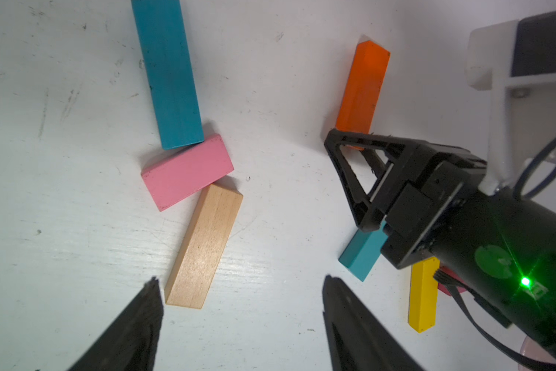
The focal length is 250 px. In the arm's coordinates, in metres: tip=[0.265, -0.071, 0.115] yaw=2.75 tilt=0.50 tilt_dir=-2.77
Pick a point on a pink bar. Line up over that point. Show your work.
Pink bar: at (188, 171)
Going straight down, the gripper lands at: (200, 207)
Gap right in the picture ≈ -0.008 m
Gap up in the picture ≈ 0.026 m
Picture right, in the arm's axes = (cos(yaw), sin(yaw)) = (cos(2.75), sin(2.75)) = (-0.924, 0.382)
Picture up, in the arm's axes = (-sin(yaw), cos(yaw)) = (-0.382, -0.924)
Move = gap right × picture right + gap up × picture up = -0.008 × (-0.924, 0.382) + 0.026 × (-0.382, -0.924) = (-0.003, -0.027) m
New position = tip + move = (0.265, -0.071) + (-0.003, -0.027) = (0.262, -0.098) m
Length of the move = √((-0.003)² + (-0.027)²) = 0.027 m
Lined up to begin with (within 0.02 m)? 0.027 ≥ 0.02, so no
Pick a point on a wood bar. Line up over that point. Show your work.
Wood bar: at (204, 246)
Going straight down, the gripper lands at: (200, 207)
Gap right in the picture ≈ 0.001 m
Gap up in the picture ≈ -0.029 m
Picture right, in the arm's axes = (cos(yaw), sin(yaw)) = (cos(2.75), sin(2.75)) = (-0.924, 0.382)
Picture up, in the arm's axes = (-sin(yaw), cos(yaw)) = (-0.382, -0.924)
Move = gap right × picture right + gap up × picture up = 0.001 × (-0.924, 0.382) + (-0.029) × (-0.382, -0.924) = (0.010, 0.027) m
New position = tip + move = (0.265, -0.071) + (0.010, 0.027) = (0.275, -0.044) m
Length of the move = √(0.010² + 0.027²) = 0.029 m
Lined up to begin with (within 0.02 m)? 0.029 ≥ 0.02, so no
